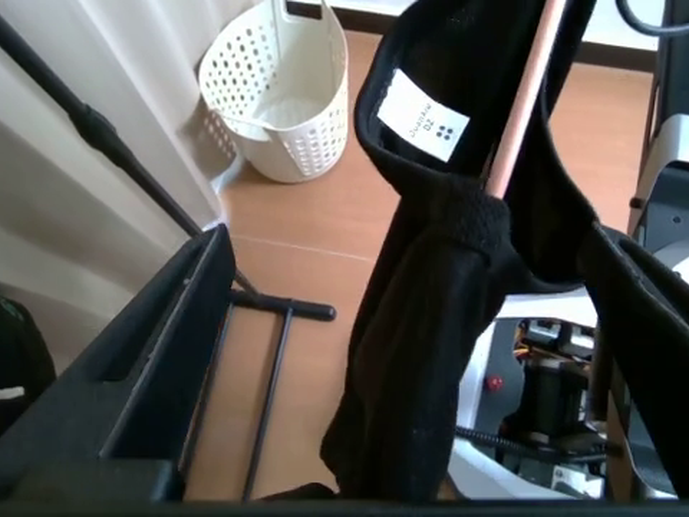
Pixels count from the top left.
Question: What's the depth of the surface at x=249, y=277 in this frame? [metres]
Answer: 1.334m

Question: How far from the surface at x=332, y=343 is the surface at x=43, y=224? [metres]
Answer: 0.713m

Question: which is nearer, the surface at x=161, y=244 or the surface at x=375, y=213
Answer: The surface at x=161, y=244

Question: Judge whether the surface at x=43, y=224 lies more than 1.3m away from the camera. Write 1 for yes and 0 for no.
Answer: 0

